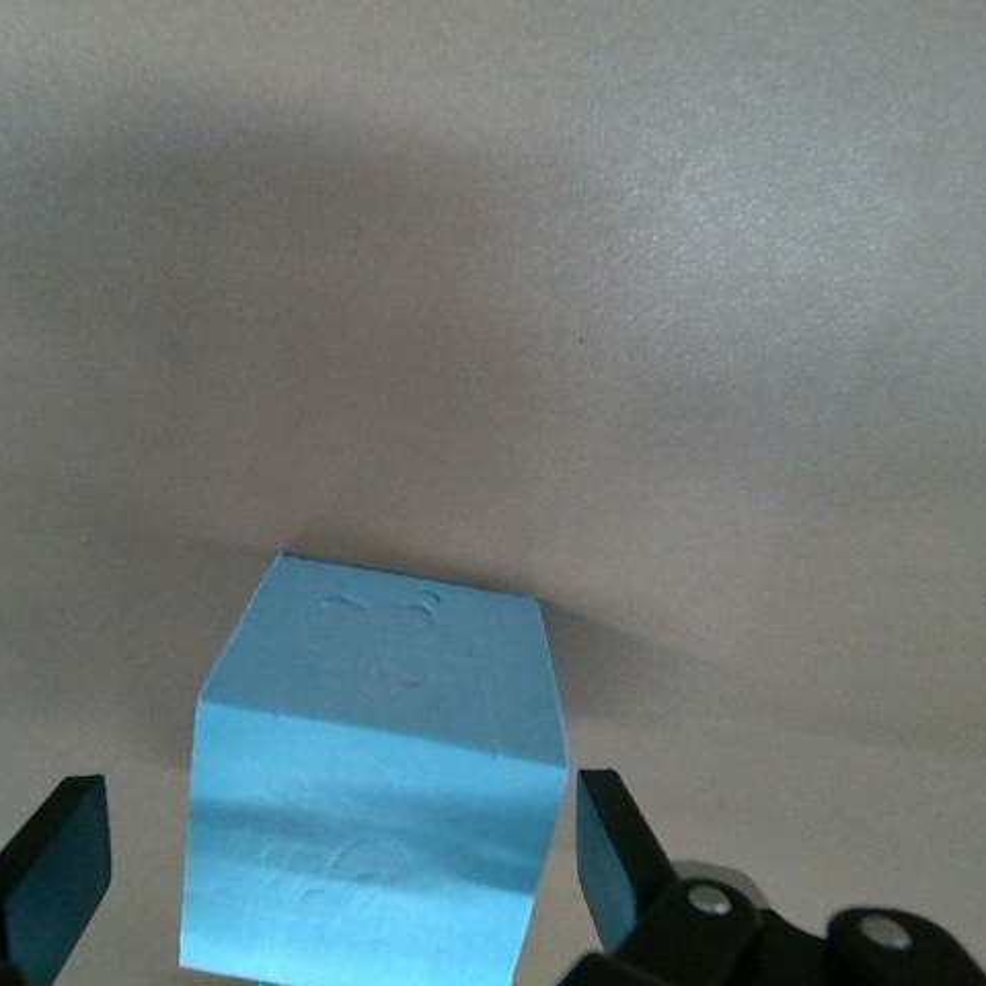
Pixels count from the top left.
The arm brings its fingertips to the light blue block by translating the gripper one centimetre right, two centimetres up and three centimetres back.
